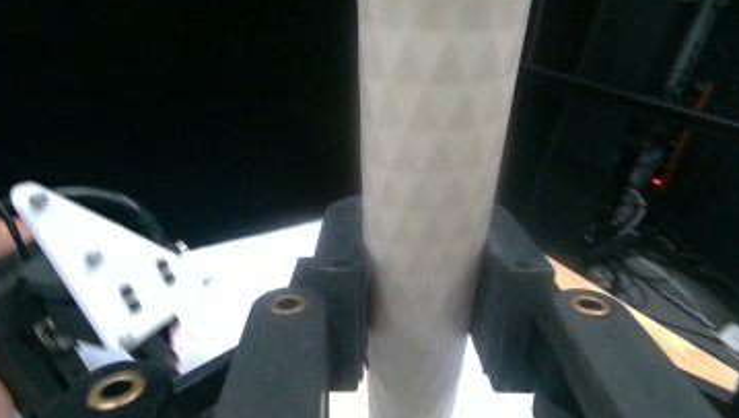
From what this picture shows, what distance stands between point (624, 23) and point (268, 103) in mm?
1010

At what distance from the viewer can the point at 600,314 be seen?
0.223ft

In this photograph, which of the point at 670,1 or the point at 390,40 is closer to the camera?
the point at 390,40

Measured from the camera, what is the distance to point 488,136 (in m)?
0.07

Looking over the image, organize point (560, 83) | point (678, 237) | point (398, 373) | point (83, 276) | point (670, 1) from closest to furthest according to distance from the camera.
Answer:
point (398, 373), point (83, 276), point (560, 83), point (670, 1), point (678, 237)

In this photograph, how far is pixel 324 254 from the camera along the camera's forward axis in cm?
8.2

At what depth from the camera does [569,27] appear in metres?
1.21

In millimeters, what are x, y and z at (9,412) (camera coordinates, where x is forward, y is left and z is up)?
(197, 159, -90)

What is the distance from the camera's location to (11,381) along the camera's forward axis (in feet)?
0.63

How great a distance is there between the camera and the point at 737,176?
1462mm

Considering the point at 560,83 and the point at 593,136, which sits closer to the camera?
the point at 560,83

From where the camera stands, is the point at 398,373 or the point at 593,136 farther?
the point at 593,136

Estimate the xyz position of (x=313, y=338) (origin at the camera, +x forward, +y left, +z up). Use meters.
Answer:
(0.064, 0.008, -0.019)

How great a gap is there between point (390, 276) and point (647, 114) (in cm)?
109.7

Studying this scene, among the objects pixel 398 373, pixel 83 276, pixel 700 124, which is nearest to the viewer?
pixel 398 373

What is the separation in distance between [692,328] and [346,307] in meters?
1.77

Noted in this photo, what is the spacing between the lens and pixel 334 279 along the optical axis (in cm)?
7.7

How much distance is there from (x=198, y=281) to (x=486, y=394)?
220 millimetres

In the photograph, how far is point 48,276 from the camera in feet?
0.60

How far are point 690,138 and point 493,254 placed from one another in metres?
1.95

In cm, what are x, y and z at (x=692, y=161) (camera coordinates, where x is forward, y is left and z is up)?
(162.1, -119.3, 17.5)

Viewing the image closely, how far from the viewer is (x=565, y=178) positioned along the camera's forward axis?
4.488 ft

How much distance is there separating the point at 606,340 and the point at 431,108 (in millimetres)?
41
